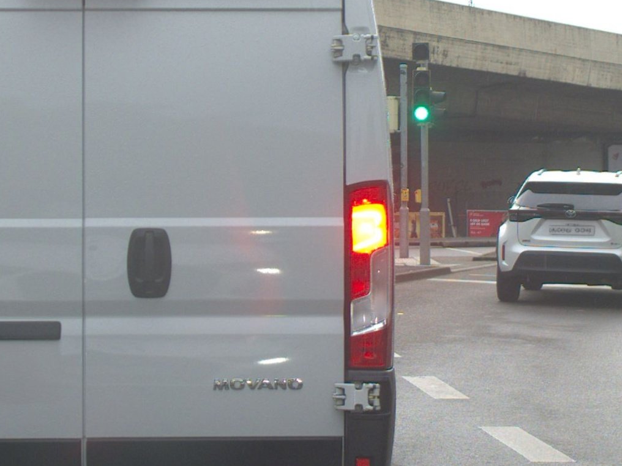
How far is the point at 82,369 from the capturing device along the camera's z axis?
6.69 meters

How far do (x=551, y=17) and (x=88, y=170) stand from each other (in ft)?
181

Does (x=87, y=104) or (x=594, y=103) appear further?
(x=594, y=103)

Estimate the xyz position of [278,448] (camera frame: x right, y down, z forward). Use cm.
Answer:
(-10, 68, 671)

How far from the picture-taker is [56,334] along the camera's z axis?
668 cm

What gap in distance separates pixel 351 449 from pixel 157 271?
0.84 metres

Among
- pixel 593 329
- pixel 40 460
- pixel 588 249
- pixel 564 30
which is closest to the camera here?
pixel 40 460

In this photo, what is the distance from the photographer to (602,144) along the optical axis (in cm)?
7253

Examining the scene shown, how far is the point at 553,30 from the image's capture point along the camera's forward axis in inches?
2407

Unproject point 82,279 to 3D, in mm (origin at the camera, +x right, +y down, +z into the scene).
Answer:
(-730, 149, 6677)

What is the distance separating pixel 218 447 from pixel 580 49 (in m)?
56.6

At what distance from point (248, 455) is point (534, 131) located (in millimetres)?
66519

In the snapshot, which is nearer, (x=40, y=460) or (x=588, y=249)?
(x=40, y=460)

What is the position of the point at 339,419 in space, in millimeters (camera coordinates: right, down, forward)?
(89, 592, 6703)

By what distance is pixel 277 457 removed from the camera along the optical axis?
263 inches

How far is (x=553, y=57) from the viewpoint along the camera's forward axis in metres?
61.0

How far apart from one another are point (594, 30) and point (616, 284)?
39288 mm

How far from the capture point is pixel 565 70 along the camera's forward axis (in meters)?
61.7

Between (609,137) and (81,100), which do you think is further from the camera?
(609,137)

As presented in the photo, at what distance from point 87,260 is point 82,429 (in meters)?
0.54

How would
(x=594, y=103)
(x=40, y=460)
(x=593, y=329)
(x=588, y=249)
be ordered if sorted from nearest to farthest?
(x=40, y=460)
(x=593, y=329)
(x=588, y=249)
(x=594, y=103)

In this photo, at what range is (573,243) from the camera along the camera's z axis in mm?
23815

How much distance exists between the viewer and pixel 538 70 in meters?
60.4
